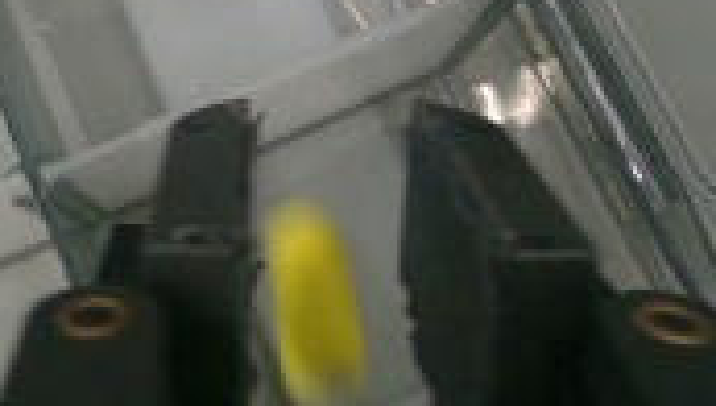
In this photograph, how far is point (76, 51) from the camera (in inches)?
5.65

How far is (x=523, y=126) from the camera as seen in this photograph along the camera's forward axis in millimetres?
150

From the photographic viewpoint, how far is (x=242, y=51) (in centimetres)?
14.8

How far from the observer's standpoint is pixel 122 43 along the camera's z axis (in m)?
0.14

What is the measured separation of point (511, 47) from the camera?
150 millimetres

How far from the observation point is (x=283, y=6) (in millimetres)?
149

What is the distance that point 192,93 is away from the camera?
14.6cm

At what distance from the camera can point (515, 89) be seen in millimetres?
150
